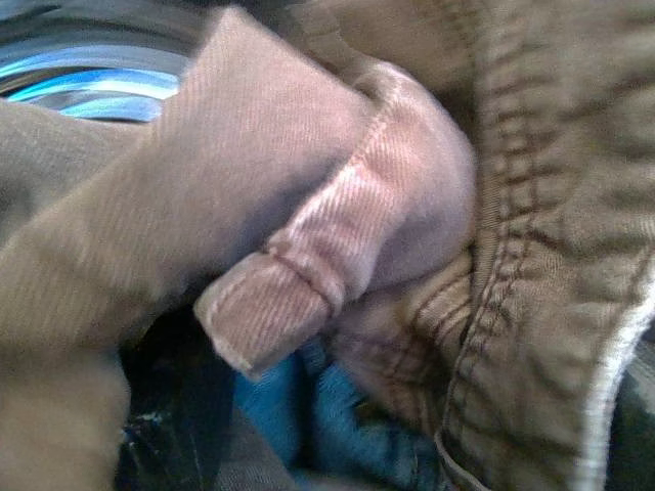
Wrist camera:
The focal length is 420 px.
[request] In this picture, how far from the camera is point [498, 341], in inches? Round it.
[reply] The depth is 3 in.
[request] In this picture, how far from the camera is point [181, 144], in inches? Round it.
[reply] The depth is 2 in.
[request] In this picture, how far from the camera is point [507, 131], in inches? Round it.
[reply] The depth is 3 in.
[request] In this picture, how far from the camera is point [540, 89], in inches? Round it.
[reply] The depth is 3 in.
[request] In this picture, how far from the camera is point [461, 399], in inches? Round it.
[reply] The depth is 3 in.
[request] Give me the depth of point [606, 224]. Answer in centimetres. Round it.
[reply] It's roughly 6 cm from the lens.
